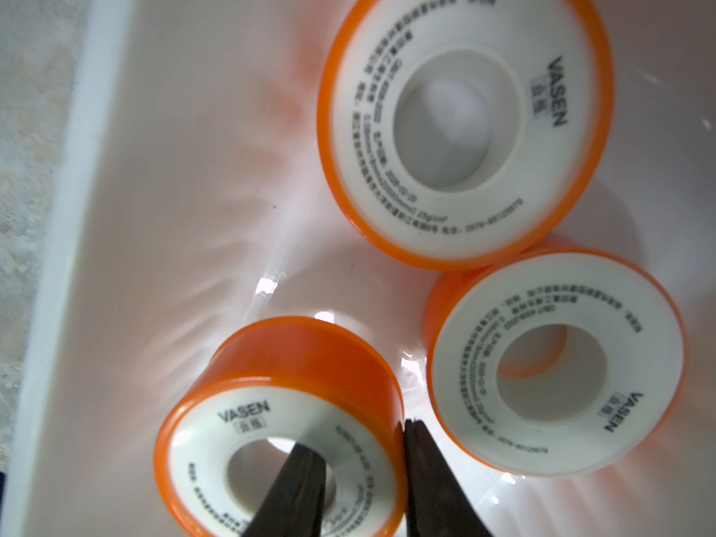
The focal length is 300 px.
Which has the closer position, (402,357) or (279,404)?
(279,404)

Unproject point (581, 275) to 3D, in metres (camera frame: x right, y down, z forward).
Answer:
(0.063, 0.002, 0.086)

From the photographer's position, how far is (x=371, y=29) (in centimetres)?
7.1

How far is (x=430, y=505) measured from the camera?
66 millimetres

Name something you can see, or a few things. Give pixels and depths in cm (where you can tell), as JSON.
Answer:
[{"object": "glossy white plastic storage box", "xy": [57, 232]}, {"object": "round orange spool", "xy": [295, 363], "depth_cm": 7.2}]

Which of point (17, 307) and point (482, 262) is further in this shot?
point (17, 307)

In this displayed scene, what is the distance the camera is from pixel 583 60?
72 mm

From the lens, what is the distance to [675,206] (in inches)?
3.90

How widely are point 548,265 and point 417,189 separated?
0.139 ft

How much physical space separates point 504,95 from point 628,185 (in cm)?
5.5

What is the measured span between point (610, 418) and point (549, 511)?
0.072 m

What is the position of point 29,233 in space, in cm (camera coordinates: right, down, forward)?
(-12.8, -1.3, 11.8)

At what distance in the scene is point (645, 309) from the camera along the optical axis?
88mm

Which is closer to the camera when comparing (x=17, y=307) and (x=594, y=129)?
(x=594, y=129)

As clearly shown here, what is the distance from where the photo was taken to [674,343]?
0.294 ft

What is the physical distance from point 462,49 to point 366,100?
0.98 inches

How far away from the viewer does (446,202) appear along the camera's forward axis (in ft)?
0.278

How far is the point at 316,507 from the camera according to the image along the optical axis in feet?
0.225
